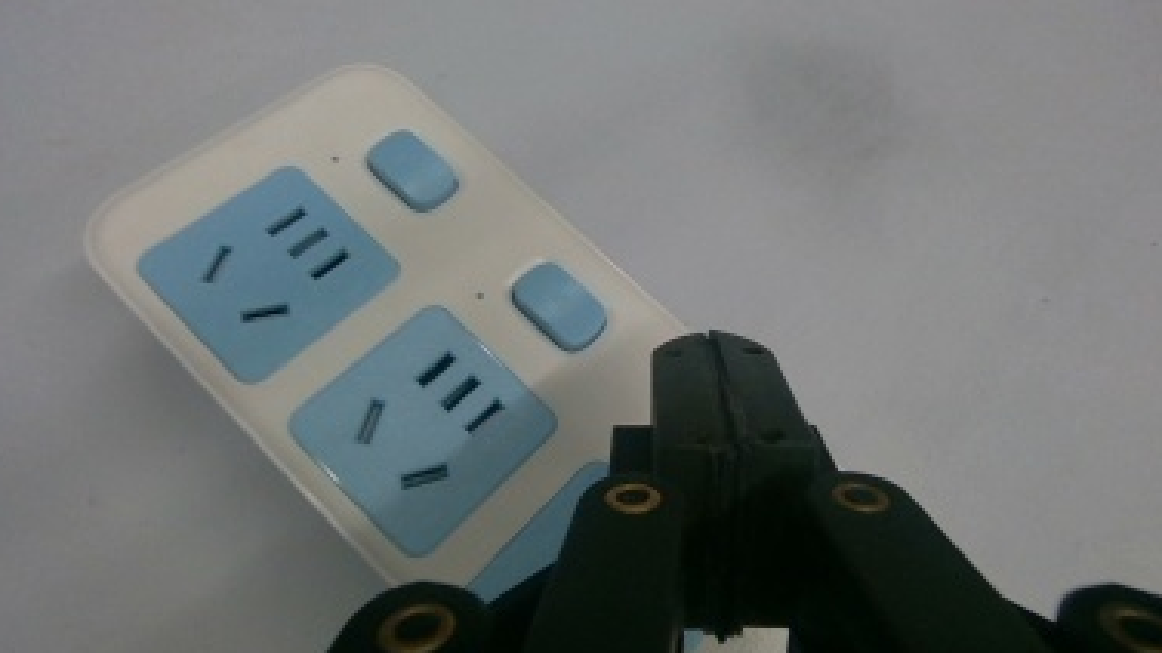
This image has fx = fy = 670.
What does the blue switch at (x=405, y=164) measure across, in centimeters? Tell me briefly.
Width-wise, the blue switch at (x=405, y=164) comes in at 1.1 cm.
